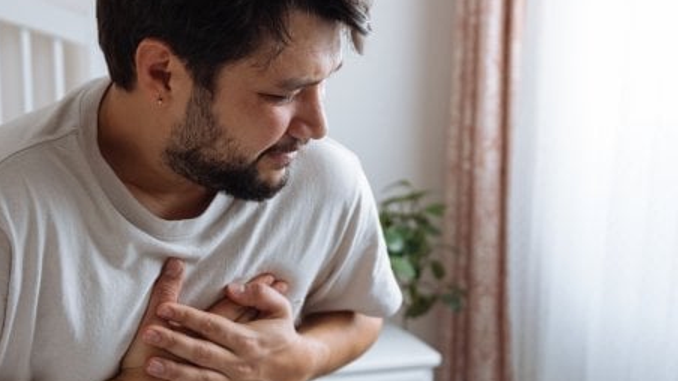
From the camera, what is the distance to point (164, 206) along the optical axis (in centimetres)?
102

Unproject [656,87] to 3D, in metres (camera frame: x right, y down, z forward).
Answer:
(0.54, -0.18, 1.65)

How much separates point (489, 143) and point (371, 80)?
14.5 inches

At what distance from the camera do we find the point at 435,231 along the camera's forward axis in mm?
2124

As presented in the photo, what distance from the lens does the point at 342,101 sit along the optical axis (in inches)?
91.0

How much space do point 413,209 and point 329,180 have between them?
1.25m

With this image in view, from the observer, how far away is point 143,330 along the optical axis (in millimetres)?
979

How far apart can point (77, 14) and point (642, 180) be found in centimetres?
119

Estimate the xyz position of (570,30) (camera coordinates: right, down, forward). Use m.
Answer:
(0.45, -0.31, 1.87)

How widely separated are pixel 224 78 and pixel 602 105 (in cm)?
107

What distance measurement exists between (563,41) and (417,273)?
22.4 inches

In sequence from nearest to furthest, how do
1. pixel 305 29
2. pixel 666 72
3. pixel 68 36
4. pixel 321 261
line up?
pixel 305 29
pixel 321 261
pixel 666 72
pixel 68 36

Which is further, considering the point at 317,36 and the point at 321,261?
the point at 321,261

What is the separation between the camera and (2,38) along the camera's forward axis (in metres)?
2.05

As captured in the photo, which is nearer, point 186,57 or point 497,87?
point 186,57

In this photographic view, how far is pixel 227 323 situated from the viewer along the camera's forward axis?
39.6 inches

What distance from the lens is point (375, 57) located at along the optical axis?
7.60ft

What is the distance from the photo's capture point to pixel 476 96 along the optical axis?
84.9 inches

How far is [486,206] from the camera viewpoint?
211cm

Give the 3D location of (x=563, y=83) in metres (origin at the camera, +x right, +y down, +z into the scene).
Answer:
(0.44, -0.21, 1.90)

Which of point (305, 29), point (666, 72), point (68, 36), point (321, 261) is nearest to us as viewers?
point (305, 29)

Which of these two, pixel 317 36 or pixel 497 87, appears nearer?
pixel 317 36

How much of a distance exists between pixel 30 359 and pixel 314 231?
0.34 meters
